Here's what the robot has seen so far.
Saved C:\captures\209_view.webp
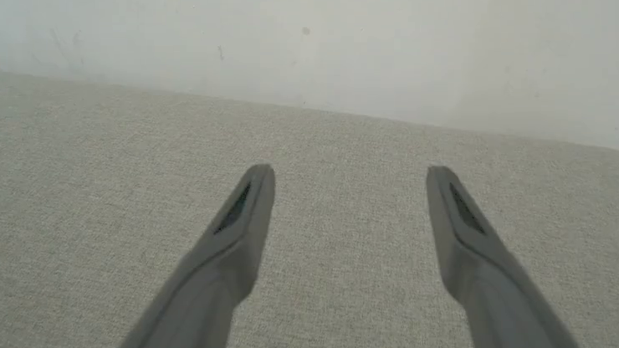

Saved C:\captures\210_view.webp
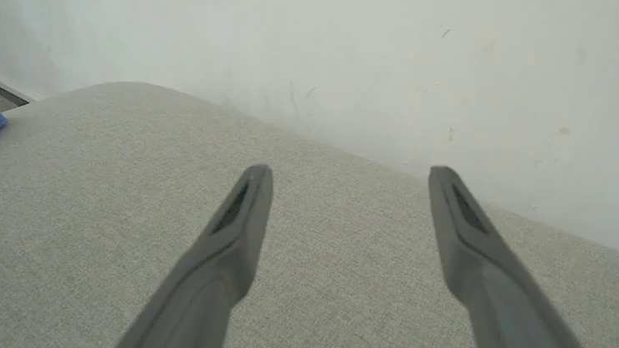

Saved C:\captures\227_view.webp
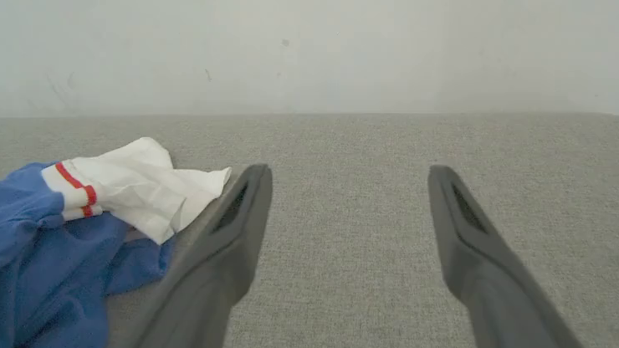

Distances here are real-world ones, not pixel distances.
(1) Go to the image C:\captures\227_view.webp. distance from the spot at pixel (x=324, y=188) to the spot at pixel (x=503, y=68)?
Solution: Approx. 348 mm.
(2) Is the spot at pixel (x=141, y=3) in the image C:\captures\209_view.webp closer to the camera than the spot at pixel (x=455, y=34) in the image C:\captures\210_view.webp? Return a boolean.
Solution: False
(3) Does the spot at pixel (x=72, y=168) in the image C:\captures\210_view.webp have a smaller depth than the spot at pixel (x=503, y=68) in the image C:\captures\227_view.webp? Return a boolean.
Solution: True
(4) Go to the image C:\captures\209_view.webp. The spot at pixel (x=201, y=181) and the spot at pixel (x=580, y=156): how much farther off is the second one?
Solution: Approx. 63 mm.
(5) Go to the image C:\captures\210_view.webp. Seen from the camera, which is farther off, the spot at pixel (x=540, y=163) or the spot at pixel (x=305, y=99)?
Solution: The spot at pixel (x=305, y=99).
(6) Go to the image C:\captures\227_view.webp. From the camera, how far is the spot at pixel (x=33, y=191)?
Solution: Approx. 239 mm.
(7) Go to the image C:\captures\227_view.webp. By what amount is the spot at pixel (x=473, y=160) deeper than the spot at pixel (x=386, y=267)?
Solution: Approx. 89 mm.
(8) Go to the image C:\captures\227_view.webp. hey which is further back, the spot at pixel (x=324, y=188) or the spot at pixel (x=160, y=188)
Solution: The spot at pixel (x=324, y=188).
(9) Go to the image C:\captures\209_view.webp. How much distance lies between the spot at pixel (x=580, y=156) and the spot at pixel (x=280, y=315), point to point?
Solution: Approx. 346 mm.
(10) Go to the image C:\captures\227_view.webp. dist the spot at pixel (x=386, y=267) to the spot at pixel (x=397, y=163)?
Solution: Approx. 118 mm.
